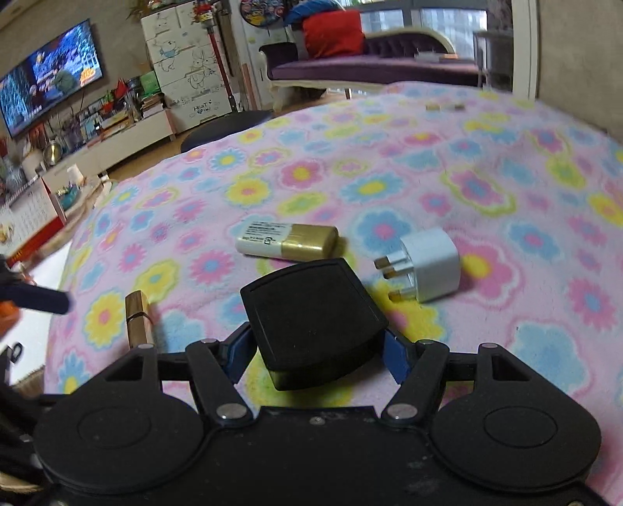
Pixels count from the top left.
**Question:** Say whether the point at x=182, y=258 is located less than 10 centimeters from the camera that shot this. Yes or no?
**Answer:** No

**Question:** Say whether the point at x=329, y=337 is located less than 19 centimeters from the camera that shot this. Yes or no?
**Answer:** Yes

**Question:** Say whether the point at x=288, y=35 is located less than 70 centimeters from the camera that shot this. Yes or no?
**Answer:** No

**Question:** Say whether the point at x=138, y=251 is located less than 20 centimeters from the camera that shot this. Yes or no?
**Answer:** No

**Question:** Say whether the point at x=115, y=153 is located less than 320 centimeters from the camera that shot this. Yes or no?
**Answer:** Yes

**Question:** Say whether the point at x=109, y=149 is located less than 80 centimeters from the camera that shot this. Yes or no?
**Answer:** No

